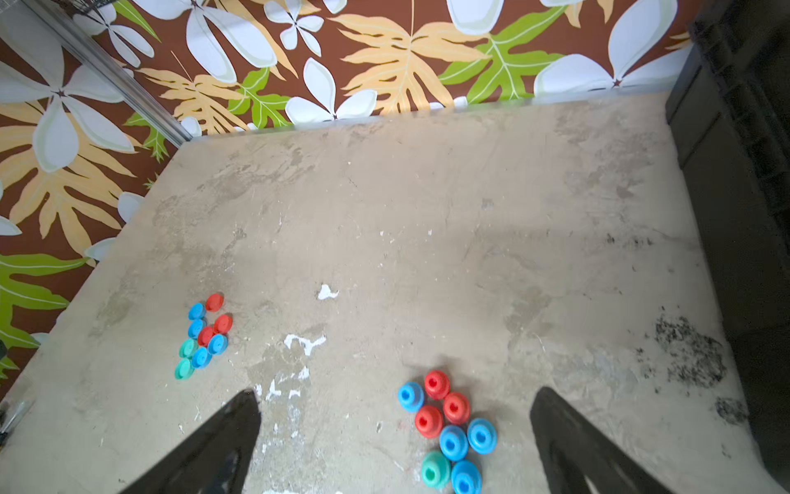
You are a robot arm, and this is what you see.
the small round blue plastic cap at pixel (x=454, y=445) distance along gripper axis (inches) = 3.3
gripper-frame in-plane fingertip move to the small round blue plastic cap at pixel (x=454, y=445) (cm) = right by 5.2 / down by 16.7
